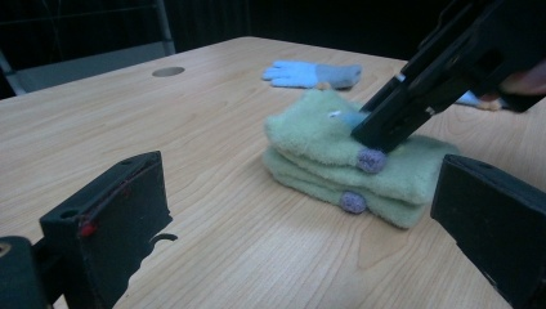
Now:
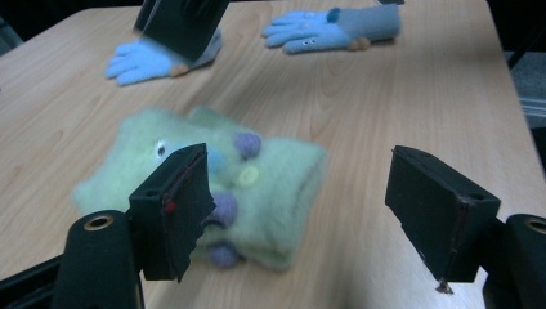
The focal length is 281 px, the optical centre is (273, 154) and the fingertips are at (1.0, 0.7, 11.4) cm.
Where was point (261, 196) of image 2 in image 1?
[406, 161]
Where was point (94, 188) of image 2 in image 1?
[287, 119]
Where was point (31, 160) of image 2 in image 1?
[203, 112]
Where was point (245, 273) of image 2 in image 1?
[367, 222]
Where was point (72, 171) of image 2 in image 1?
[233, 126]
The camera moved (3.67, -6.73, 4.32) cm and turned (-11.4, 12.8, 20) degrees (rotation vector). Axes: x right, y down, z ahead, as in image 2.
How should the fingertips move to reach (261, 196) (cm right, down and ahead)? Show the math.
In image 1: (406, 161)
Lens distortion: small
With the camera's turn undone = (406, 161) rotated by (11.4, -12.8, -20) degrees = (324, 73)
Parallax in y = 73 − 196 = -123 px
Pixels from centre = 73 − 154 = -81 px
Depth = (focal length × move down − pixels from centre × move ahead) ÷ parallax = (281 × (-6.73) − (-81) × 4.32) ÷ (-123) = (-1891.13 − (-349.92)) ÷ (-123) = -1541.21 ÷ (-123) = 12.5 cm
Right of the camera = (x − centre x) × depth ÷ focal length = (261 − 273) × 12.5 ÷ 281 = -0.5 cm
Down from the camera = (y − centre y) × depth ÷ focal length = (196 − 154) × 12.5 ÷ 281 = 1.9 cm
Offset = (right, down, depth) − fingertips = (-0.5, 1.9, 12.5) − (1.0, 0.7, 11.4) = (-1.5, 1.2, 1.1) cm
If I closed now, would that point be between the fingertips? maybe
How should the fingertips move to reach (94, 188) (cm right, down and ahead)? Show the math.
In image 1: (287, 119)
Lens distortion: small
With the camera's turn undone = (287, 119) rotated by (11.4, -12.8, -20) degrees = (200, 68)
Parallax in y = 68 − 188 = -120 px
Pixels from centre = 68 − 154 = -86 px
Depth = (focal length × move down − pixels from centre × move ahead) ÷ parallax = (281 × (-6.73) − (-86) × 4.32) ÷ (-120) = (-1891.13 − (-371.52)) ÷ (-120) = -1519.61 ÷ (-120) = 12.7 cm
Right of the camera = (x − centre x) × depth ÷ focal length = (94 − 273) × 12.7 ÷ 281 = -8.1 cm
Down from the camera = (y − centre y) × depth ÷ focal length = (188 − 154) × 12.7 ÷ 281 = 1.5 cm
Offset = (right, down, depth) − fingertips = (-8.1, 1.5, 12.7) − (1.0, 0.7, 11.4) = (-9.1, 0.8, 1.3) cm
If I closed now, would that point be between the fingertips? no
